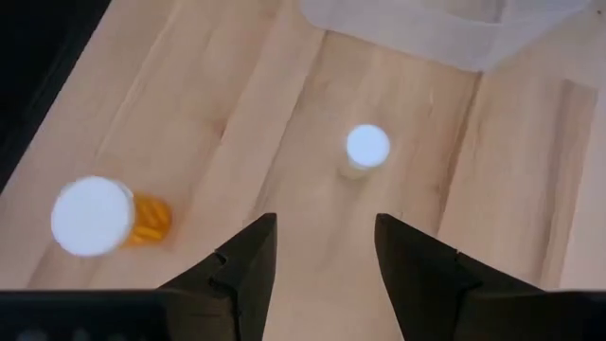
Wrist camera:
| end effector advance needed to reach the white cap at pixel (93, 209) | 61 millimeters |
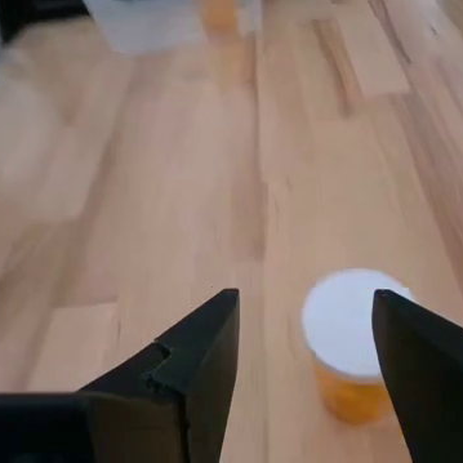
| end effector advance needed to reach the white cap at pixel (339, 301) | 51 millimeters |
